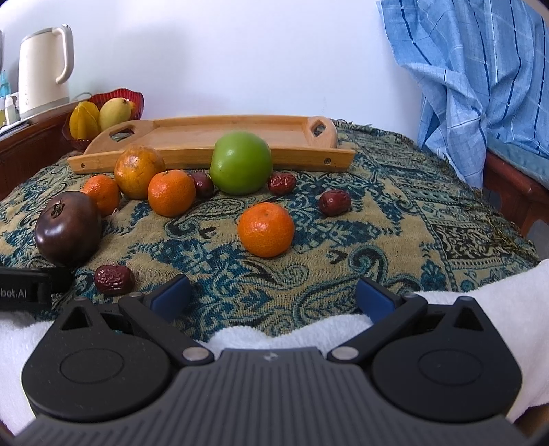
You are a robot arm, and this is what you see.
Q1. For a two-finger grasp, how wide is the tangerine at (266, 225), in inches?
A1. roughly 1.4 inches

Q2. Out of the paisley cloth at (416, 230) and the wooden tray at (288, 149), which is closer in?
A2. The paisley cloth is closer.

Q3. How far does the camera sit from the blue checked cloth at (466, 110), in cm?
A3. About 37.7 centimetres.

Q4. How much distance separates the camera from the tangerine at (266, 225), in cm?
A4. Looks like 15.9 centimetres.

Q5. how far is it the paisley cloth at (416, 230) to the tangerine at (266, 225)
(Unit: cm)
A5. I'd say 13.2 centimetres.

